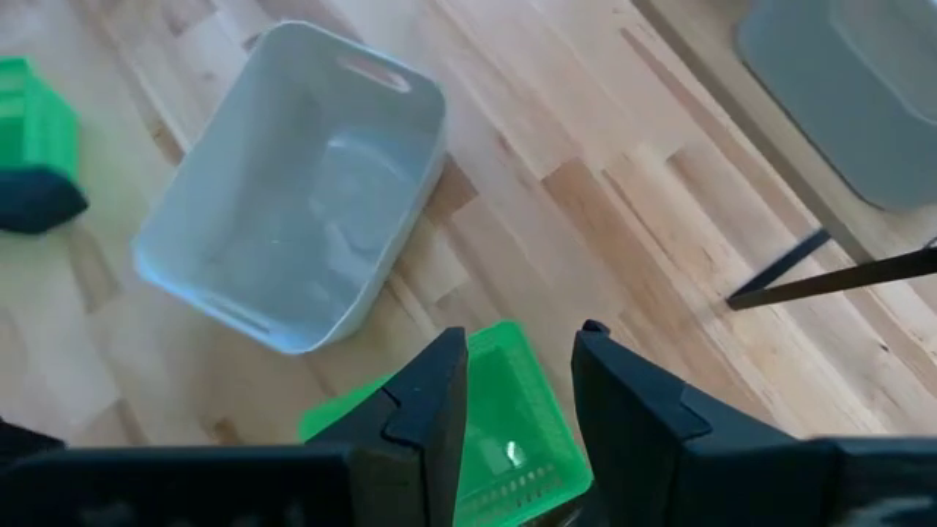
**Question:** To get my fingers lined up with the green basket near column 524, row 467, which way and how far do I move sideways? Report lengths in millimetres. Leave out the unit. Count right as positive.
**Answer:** +22

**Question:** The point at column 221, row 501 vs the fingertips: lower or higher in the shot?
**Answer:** lower

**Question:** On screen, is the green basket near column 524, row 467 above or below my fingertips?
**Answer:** below

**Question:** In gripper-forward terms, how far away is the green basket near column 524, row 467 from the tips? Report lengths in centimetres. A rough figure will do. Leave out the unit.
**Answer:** 17

